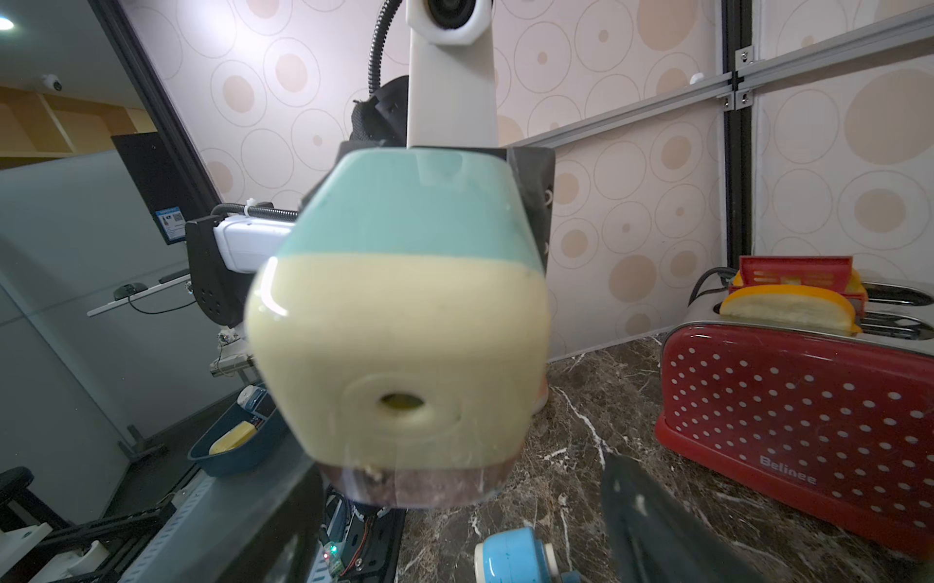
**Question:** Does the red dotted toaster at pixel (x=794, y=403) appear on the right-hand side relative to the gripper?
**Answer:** yep

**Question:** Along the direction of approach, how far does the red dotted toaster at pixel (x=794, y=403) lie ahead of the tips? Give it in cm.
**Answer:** 17.8 cm

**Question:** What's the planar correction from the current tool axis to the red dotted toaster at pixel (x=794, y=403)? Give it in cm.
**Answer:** 31.8 cm to the right and 14.7 cm down

